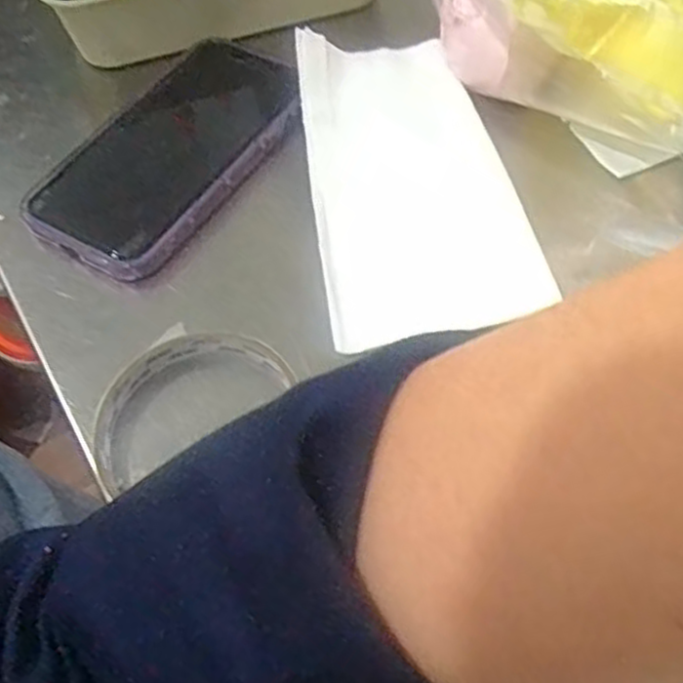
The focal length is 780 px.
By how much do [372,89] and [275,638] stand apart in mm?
296

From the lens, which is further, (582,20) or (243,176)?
(243,176)

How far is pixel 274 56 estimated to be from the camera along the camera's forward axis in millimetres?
416

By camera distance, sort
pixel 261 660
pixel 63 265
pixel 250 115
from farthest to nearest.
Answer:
1. pixel 250 115
2. pixel 63 265
3. pixel 261 660

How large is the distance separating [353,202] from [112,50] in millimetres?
171

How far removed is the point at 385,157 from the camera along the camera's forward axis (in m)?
0.406

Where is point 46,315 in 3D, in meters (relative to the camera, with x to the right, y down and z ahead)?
(-0.132, -0.012, 0.346)

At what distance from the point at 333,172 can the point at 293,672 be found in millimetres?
240

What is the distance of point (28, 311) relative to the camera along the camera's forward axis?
1.144 feet

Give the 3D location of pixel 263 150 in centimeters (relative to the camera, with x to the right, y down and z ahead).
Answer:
(-3.8, -9.4, 38.5)

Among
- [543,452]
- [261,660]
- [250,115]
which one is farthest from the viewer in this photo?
[250,115]

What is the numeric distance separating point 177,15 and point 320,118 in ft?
0.382

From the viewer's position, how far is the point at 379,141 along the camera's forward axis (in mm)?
407

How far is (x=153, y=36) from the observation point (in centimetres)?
43.9

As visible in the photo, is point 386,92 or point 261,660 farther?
point 386,92

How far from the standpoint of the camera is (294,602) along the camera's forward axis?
0.210m

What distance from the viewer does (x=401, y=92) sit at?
0.421 m

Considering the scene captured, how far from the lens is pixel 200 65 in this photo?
42.5cm

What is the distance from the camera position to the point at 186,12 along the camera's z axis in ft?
1.420

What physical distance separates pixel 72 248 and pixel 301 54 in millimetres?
151

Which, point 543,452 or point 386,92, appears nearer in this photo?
point 543,452

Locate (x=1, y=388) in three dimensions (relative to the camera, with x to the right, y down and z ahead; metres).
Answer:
(-0.479, 0.067, 1.094)

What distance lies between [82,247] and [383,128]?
0.166 metres
